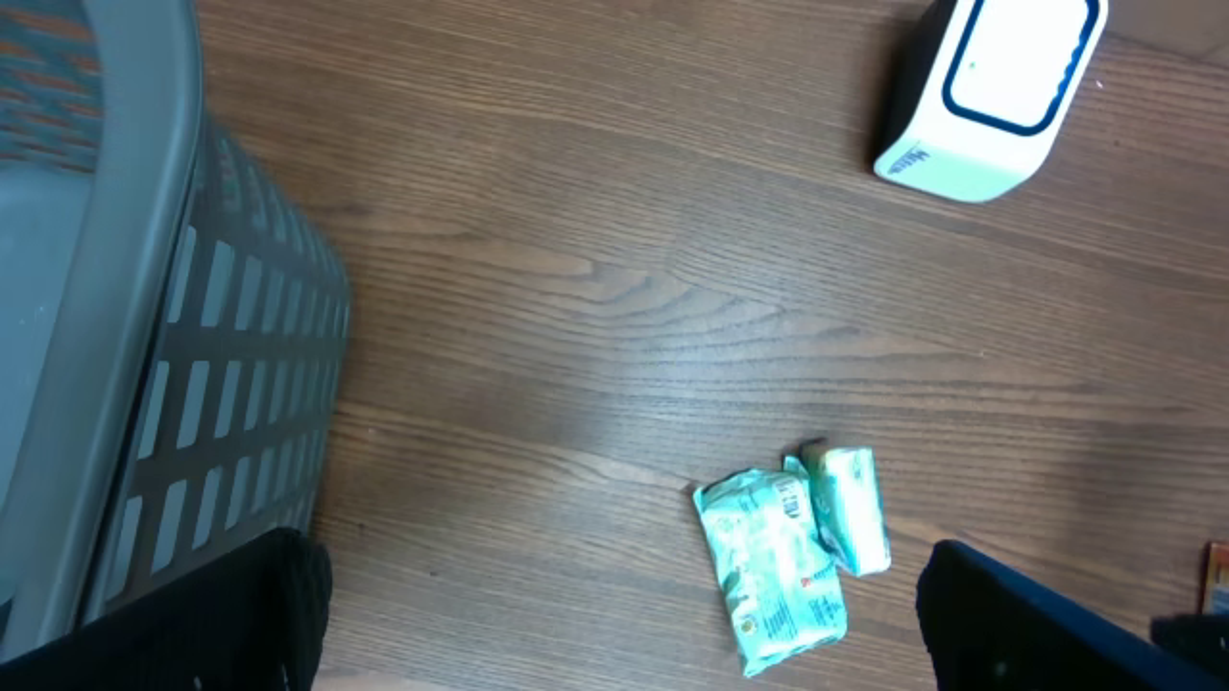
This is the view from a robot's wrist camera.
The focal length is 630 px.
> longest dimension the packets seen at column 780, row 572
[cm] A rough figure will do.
11 centimetres end to end.
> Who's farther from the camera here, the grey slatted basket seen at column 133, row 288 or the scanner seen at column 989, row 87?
It would be the scanner.
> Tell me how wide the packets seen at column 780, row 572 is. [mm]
I'd say 68 millimetres.
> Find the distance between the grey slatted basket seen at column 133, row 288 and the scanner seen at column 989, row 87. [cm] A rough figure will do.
Somewhere around 42 centimetres.
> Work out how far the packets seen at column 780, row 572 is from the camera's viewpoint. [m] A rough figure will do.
0.38 metres, roughly.
